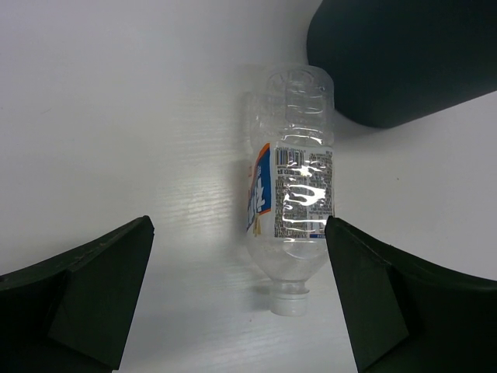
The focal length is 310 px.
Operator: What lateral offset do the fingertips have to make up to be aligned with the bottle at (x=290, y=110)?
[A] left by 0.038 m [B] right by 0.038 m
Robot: B
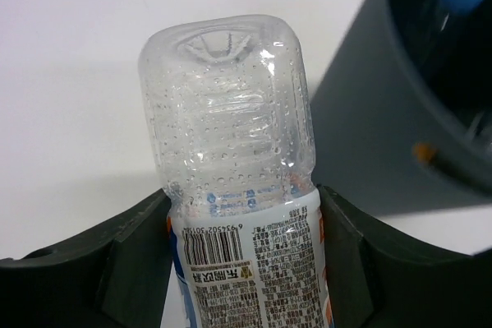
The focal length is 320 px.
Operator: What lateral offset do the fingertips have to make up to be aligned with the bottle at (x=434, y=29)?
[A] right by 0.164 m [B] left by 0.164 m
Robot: A
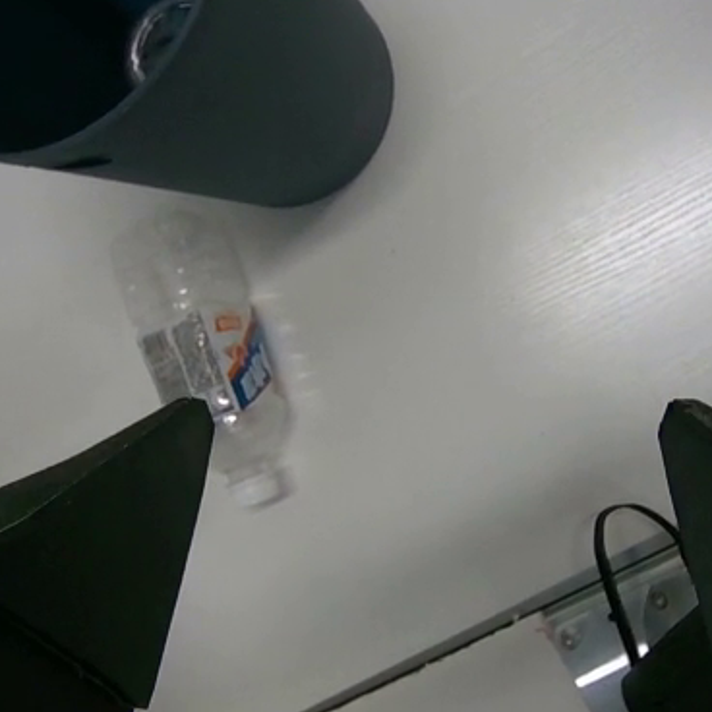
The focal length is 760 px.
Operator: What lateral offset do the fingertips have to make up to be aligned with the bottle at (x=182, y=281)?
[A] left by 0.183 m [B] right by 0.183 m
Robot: A
